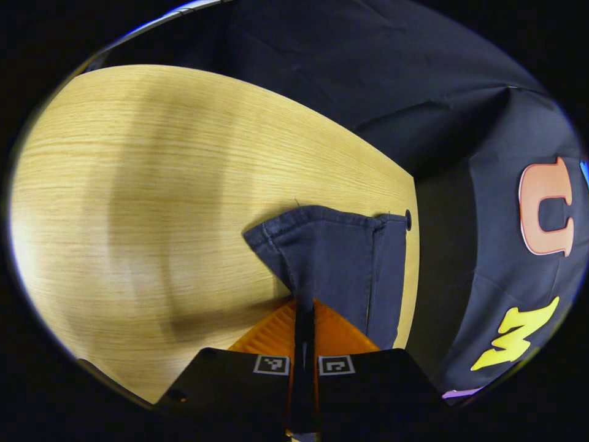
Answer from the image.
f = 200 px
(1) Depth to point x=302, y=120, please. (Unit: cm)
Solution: ~18.0 cm
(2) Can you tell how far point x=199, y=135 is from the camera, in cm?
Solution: ~11.0 cm
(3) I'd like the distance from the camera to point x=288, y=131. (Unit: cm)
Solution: ~16.5 cm
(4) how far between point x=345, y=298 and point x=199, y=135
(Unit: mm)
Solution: ~222 mm
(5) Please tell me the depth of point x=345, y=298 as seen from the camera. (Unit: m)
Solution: ~0.199 m
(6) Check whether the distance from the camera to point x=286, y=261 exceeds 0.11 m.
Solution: yes
